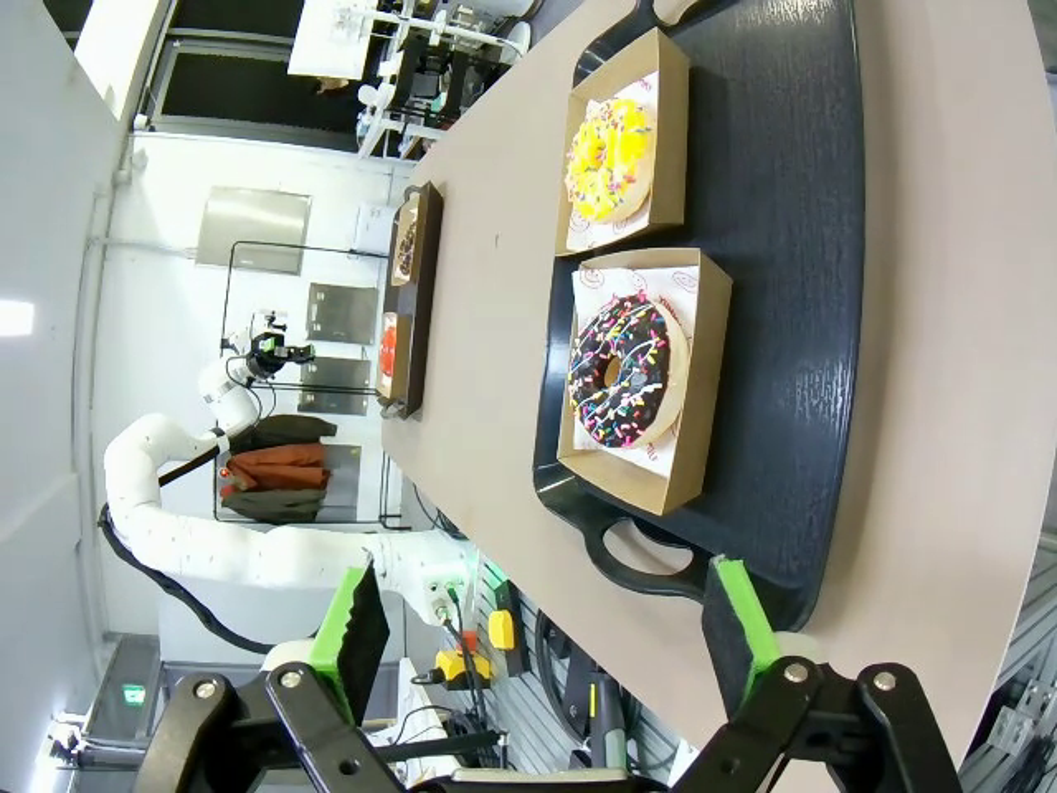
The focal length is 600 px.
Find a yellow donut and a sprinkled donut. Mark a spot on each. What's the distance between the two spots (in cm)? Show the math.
Yellow donut: pixel (615, 141), depth ≈ 37.2 cm
Sprinkled donut: pixel (633, 337), depth ≈ 34.1 cm
Difference in the image plane ≈ 13.9 cm
Depth difference = 37.2 - 34.1 = 3.1 cm
Total distance = √(difference in the image plane² + depth difference²) = √(13.9² + 3.1²) = 14.2 cm
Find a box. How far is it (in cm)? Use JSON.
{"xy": [651, 491], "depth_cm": 33.4}
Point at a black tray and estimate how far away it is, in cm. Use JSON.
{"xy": [777, 205], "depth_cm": 29.0}
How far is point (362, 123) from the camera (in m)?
3.194
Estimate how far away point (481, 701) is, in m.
0.969
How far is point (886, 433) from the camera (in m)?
0.232
